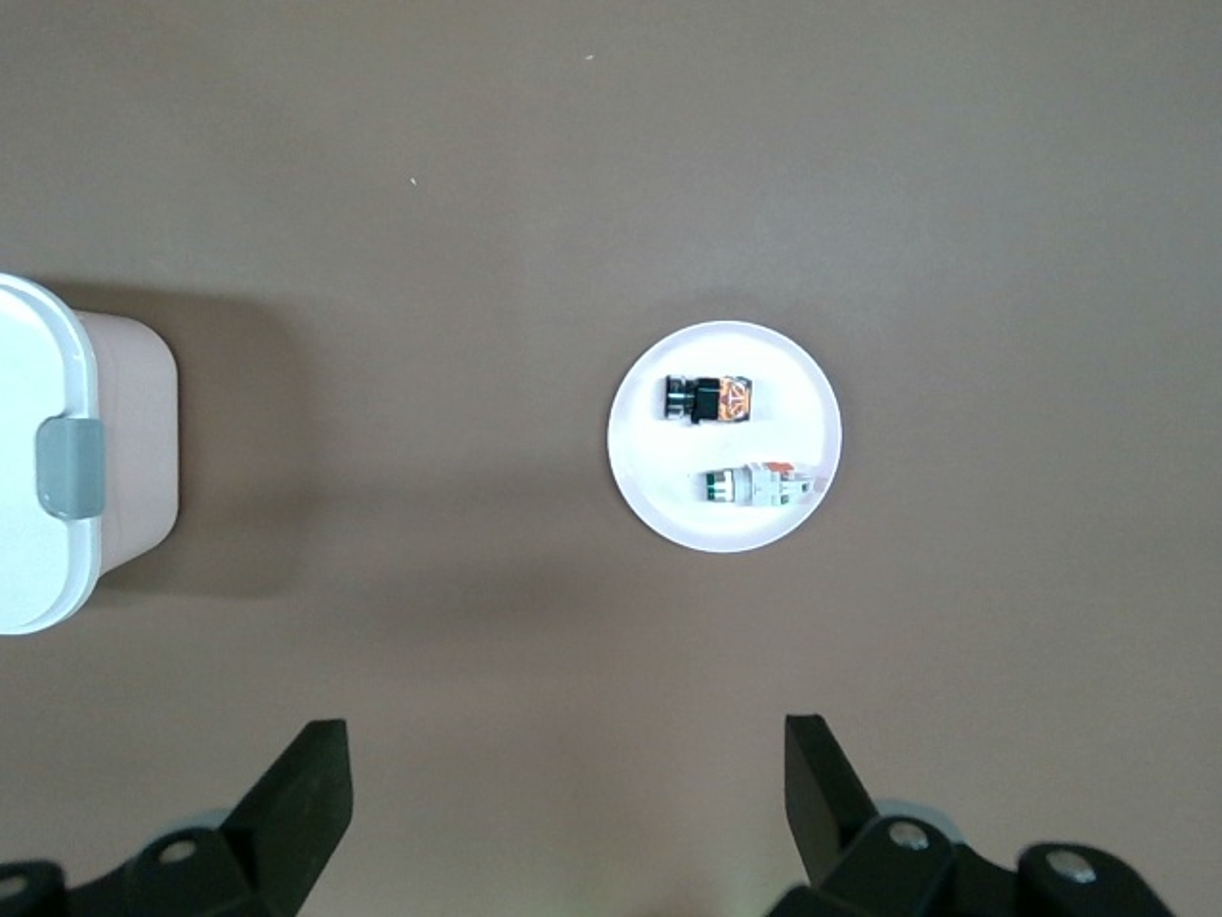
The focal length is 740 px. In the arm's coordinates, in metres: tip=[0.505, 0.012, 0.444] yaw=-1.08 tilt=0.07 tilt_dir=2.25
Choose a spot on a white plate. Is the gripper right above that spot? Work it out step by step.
White plate: at (659, 457)
Spot straight below the gripper: (632, 464)
Error right in the image ≈ 0.021 m
Error up in the image ≈ 0.006 m
Image right, in the arm's axes = (cos(yaw), sin(yaw)) = (cos(-1.08), sin(-1.08)) = (0.471, -0.882)
Image up, in the arm's axes = (-sin(yaw), cos(yaw)) = (0.882, 0.471)
Move = error right · image right + error up · image up = 0.021 · (0.471, -0.882) + 0.006 · (0.882, 0.471) = (0.015, -0.016) m
New position = tip + move = (0.505, 0.012) + (0.015, -0.016) = (0.520, -0.004) m
Distance to move = √(0.015² + (-0.016)²) = 0.022 m
Lined up (within 0.02 m)? 0.022 ≥ 0.02, so no
